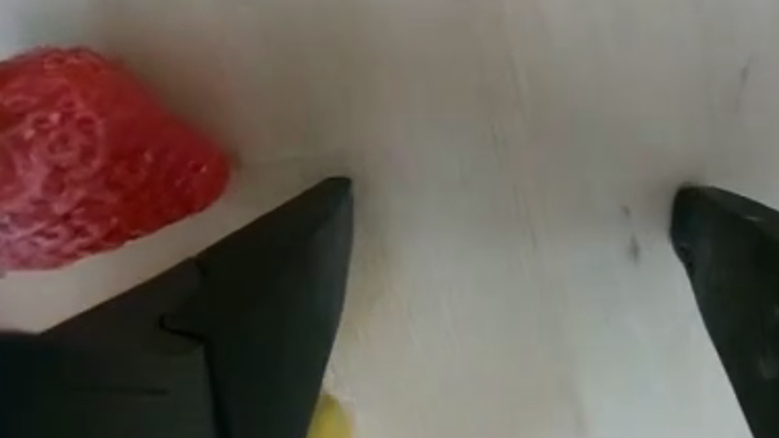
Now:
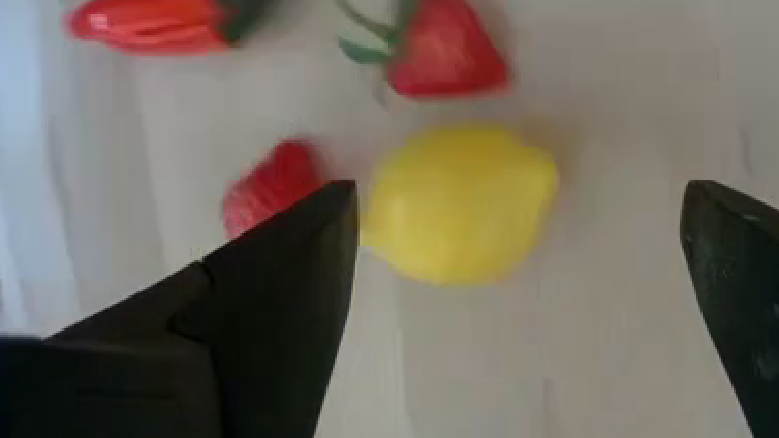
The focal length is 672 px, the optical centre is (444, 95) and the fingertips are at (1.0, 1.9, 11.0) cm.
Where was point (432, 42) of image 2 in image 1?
[39, 171]
